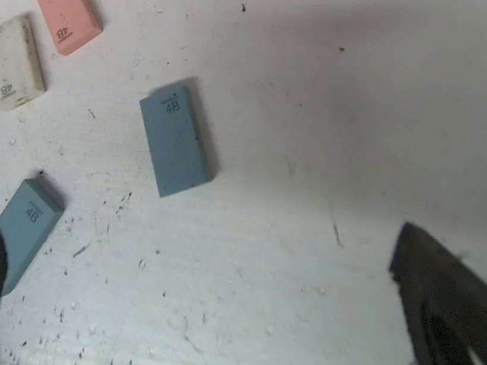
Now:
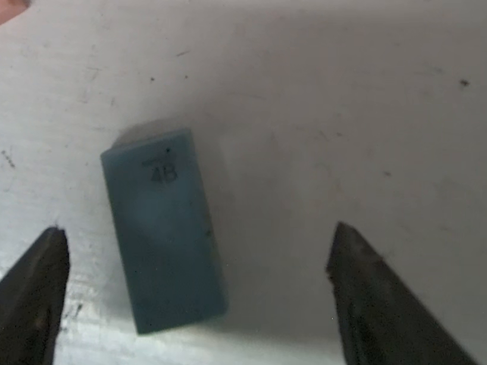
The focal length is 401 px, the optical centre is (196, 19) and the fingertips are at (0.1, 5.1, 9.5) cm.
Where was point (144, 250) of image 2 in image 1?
[162, 150]
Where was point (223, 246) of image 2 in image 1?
[209, 152]
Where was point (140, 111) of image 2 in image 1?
[161, 81]
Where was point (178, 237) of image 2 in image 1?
[181, 141]
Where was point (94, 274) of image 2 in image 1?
[138, 174]
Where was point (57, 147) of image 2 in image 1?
[117, 104]
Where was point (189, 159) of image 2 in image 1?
[186, 99]
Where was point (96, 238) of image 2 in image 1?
[139, 154]
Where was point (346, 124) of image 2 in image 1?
[275, 78]
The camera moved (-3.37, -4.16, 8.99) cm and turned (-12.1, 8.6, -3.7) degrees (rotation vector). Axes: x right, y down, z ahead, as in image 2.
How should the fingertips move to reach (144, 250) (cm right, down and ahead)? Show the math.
Same point in image 1: (162, 150)
Lens distortion: small
Without the rotation = (162, 150) rotated by (12.1, -8.6, 3.7) degrees = (97, 59)
Parallax in y = 59 - 250 = -191 px
Pixels from centre = 59 - 19 = 40 px
Depth = (focal length · move down - pixels from centre · move ahead) / parallax = (401 · (-4.16) - 40 · 8.99) / (-191) = (-1668.16 - 359.6) / (-191) = -2027.76 / (-191) = 10.6 cm
Right of the camera ≈ -1.4 cm
Down from the camera ≈ 5.7 cm
Offset = (right, down, depth) - fingertips = (-1.4, 5.7, 10.6) - (0.1, 5.1, 9.5) = (-1.5, 0.6, 1.1) cm
Would closing now pinch that exact spot? maybe
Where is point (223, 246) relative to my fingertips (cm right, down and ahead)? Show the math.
Same point in image 1: (209, 152)
Lens distortion: small
Without the rotation = (209, 152) rotated by (12.1, -8.6, 3.7) degrees = (144, 62)
Parallax in y = 62 - 246 = -184 px
Pixels from centre = 62 - 19 = 43 px
Depth = (focal length · move down - pixels from centre · move ahead) / parallax = (401 · (-4.16) - 43 · 8.99) / (-184) = (-1668.16 - 386.57) / (-184) = -2054.73 / (-184) = 11.2 cm
Right of the camera ≈ 0.8 cm
Down from the camera ≈ 5.9 cm
Offset = (right, down, depth) - fingertips = (0.8, 5.9, 11.2) - (0.1, 5.1, 9.5) = (0.7, 0.8, 1.7) cm
Would closing now pinch that exact spot? maybe
